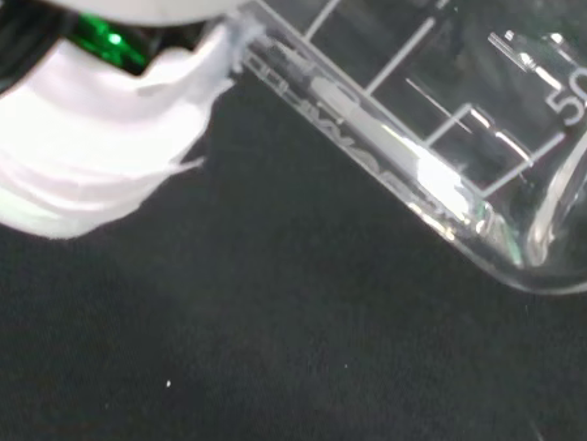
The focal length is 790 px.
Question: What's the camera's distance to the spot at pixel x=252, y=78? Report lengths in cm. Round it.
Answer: Roughly 25 centimeters.

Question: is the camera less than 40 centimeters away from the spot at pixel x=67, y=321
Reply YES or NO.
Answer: YES.

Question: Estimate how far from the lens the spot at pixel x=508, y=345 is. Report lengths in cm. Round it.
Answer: Roughly 25 centimeters.

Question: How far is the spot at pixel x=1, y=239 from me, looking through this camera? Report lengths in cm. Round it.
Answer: Roughly 21 centimeters.

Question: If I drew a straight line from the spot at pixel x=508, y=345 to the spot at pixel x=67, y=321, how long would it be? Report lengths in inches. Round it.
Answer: Roughly 5 inches.

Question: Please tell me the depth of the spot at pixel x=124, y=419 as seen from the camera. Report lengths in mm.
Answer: Roughly 208 millimeters.

